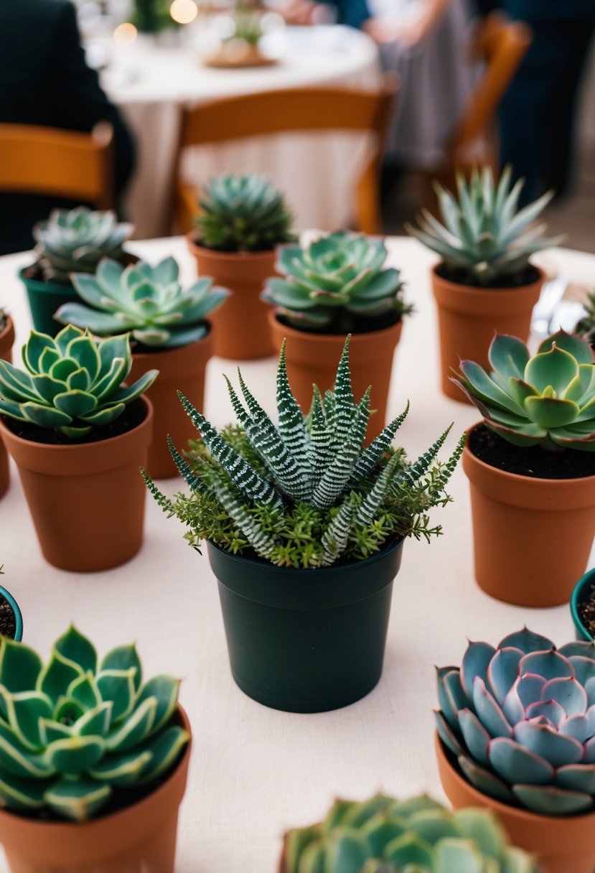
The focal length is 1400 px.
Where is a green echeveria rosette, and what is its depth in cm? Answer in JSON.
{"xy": [143, 303], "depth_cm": 83.0}
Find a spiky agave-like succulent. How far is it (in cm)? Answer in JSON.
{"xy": [304, 478], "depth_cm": 65.7}
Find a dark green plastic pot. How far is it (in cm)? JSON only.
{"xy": [306, 629], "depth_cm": 65.6}
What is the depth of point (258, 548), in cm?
63.6
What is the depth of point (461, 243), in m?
0.925
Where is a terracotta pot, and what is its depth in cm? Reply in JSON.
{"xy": [169, 401], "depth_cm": 84.2}
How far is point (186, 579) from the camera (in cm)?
76.4
